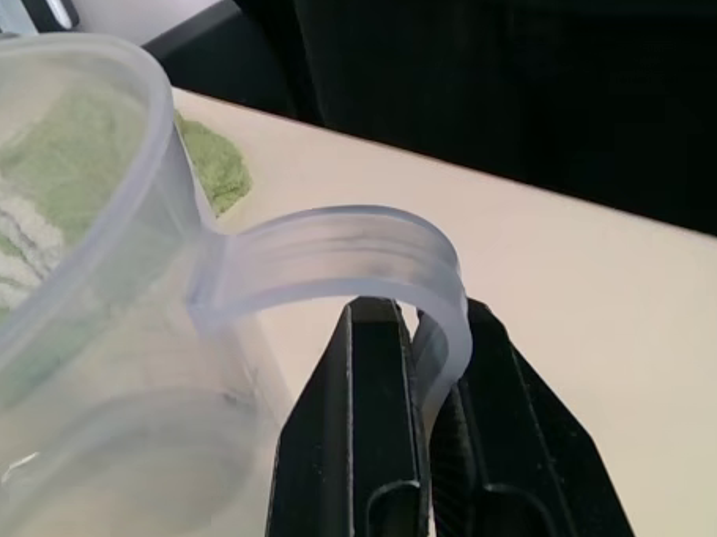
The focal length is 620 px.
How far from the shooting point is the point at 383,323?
75 mm

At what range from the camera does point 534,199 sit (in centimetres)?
23.8

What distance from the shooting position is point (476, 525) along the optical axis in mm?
63

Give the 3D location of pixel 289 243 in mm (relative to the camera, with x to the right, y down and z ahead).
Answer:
(-9, -3, 78)

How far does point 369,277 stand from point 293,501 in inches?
1.03

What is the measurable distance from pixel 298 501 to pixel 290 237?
33mm

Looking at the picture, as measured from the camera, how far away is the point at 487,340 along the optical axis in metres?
0.075

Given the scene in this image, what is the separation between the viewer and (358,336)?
74 millimetres

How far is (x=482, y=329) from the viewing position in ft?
0.249

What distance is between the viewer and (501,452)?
0.209 feet

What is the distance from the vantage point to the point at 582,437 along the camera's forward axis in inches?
2.65

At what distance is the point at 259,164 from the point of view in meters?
0.270

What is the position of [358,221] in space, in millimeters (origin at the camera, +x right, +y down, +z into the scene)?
(0, -6, 79)

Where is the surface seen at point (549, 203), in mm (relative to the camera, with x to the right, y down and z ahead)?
(70, -24, 234)
